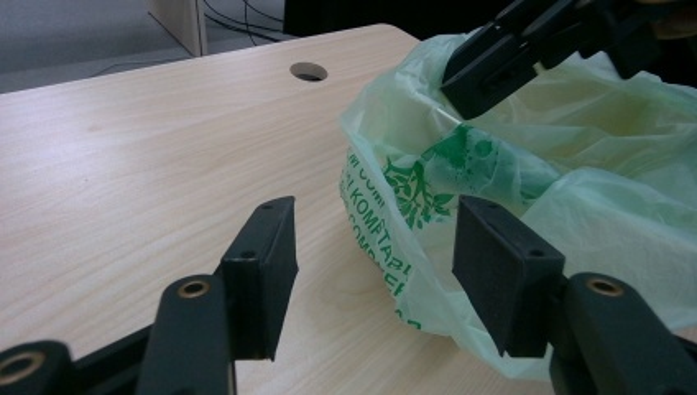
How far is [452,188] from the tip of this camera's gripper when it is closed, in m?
0.073

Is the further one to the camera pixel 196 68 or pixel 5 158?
pixel 196 68

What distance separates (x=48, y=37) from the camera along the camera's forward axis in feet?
5.133

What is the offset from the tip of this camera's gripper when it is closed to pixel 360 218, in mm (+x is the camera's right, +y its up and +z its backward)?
(-3, -4, -82)

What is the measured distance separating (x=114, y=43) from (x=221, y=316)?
2.032 m

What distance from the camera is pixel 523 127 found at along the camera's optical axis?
24.0 cm

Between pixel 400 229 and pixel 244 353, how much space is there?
9.4cm

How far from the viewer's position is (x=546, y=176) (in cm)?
14.9

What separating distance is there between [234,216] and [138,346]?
22.7 cm

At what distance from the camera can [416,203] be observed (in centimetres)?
18.8

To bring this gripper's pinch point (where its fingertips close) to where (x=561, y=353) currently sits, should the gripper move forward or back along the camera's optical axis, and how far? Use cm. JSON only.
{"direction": "back", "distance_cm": 4.5}

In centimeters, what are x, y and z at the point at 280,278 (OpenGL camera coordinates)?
(-1.6, -1.9, -8.4)

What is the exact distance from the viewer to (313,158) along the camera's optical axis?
352mm

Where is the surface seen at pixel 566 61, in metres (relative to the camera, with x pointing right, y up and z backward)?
(0.154, 0.096, -0.249)

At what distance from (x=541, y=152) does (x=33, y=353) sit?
26.7 cm

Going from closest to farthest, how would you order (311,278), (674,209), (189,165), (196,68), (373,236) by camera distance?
1. (674,209)
2. (373,236)
3. (311,278)
4. (189,165)
5. (196,68)

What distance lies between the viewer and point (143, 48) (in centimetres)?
165.3

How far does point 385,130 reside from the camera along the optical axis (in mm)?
206

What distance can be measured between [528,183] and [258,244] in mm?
123

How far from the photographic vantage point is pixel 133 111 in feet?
1.142

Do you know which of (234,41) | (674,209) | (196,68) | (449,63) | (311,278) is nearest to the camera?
(674,209)

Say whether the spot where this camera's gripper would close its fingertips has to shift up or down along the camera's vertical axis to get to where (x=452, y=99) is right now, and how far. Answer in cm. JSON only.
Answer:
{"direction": "up", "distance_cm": 5.7}

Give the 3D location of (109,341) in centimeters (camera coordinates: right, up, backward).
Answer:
(-14.0, -8.4, -20.8)

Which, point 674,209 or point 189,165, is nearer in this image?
point 674,209

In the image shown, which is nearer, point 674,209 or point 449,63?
point 674,209

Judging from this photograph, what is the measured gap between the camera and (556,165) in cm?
24.7
